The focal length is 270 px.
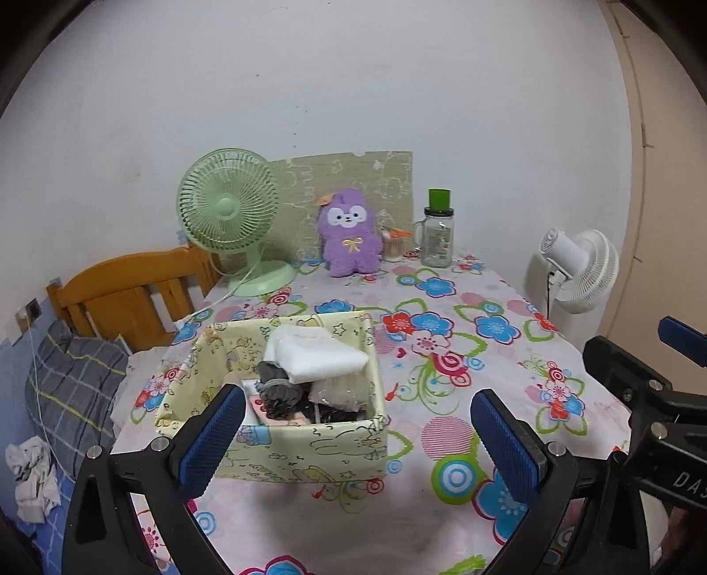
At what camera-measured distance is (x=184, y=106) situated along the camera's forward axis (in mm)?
475

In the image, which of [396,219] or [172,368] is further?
[396,219]

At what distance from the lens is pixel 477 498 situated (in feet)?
0.624

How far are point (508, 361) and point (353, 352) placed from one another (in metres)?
0.248

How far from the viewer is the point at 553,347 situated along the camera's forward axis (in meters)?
0.354

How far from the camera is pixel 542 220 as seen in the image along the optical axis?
0.741 metres

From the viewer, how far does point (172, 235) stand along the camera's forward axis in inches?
25.70

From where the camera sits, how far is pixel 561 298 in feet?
2.242

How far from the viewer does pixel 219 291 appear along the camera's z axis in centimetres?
61.8

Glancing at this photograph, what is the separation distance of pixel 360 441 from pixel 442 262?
54.1 cm

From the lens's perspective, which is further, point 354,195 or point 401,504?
point 354,195

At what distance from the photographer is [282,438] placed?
17.4 cm

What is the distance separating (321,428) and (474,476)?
0.167 metres

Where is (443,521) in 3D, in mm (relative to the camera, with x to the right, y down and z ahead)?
(78, 188, 177)

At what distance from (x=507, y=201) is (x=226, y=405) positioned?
35.03 inches

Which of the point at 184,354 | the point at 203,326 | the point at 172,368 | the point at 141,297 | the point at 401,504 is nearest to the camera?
the point at 401,504

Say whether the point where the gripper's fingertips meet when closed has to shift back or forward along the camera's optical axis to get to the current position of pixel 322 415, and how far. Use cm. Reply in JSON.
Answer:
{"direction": "forward", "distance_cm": 12.7}

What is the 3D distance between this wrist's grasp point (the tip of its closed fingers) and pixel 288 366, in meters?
0.098

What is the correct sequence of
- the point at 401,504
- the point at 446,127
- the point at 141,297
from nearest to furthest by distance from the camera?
the point at 401,504 < the point at 446,127 < the point at 141,297

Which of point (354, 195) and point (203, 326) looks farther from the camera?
point (354, 195)

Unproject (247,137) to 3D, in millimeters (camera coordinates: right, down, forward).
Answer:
(-283, -444, 562)

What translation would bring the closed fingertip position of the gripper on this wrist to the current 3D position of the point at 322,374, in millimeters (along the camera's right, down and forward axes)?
(-28, 20, 89)

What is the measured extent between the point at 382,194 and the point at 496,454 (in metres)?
0.702

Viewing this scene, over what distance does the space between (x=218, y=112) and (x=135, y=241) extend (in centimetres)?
47.2

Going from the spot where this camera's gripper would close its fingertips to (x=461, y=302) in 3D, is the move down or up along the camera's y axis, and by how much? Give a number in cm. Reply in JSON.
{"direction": "up", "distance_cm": 4.7}

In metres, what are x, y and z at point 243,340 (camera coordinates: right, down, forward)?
(-0.136, 0.038, 0.308)

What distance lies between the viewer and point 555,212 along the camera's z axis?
0.727m
